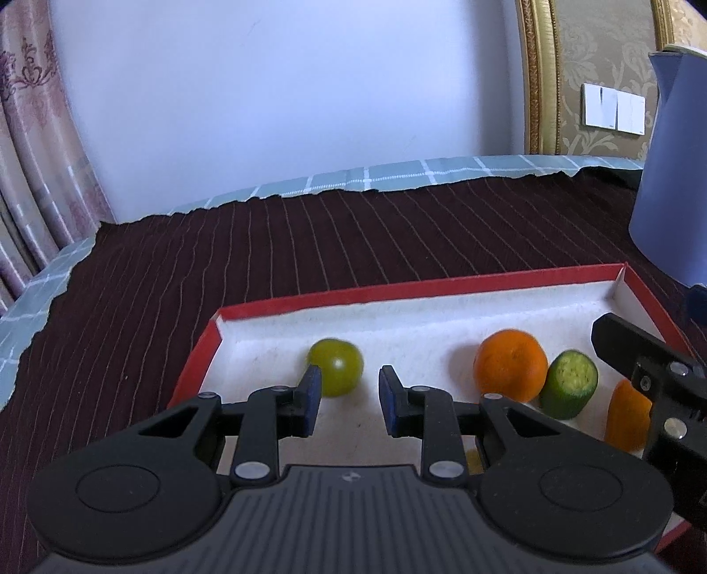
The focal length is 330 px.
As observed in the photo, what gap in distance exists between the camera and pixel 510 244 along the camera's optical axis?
28.0 cm

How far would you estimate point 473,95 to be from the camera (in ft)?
1.89

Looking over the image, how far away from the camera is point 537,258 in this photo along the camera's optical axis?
10.15 inches

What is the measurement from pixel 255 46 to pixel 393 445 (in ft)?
2.51

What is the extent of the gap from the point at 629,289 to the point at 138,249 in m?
0.57

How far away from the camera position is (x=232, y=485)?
0.187 ft

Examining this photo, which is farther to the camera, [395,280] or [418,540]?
[395,280]

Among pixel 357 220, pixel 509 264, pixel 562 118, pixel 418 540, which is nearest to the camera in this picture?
pixel 418 540

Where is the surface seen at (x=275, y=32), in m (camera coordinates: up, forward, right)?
(0.554, 0.527, -0.158)

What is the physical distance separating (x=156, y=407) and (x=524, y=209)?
0.40m

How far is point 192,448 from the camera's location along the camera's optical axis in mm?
65

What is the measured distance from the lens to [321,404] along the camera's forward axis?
18.8 centimetres

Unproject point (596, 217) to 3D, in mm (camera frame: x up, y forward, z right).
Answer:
(88, 295, 282)

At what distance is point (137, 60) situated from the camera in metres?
0.55

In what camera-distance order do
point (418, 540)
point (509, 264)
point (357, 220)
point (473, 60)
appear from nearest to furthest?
point (418, 540) → point (509, 264) → point (357, 220) → point (473, 60)

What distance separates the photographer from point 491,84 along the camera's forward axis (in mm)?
547

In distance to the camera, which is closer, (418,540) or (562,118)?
(418,540)

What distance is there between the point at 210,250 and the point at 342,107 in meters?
0.47

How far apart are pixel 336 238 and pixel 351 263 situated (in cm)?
4.8

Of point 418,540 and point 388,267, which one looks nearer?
point 418,540

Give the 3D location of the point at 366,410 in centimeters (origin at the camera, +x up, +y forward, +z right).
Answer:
(-6.7, 18.1, 0.9)

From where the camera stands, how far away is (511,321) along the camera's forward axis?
208 mm

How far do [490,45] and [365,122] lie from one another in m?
0.33
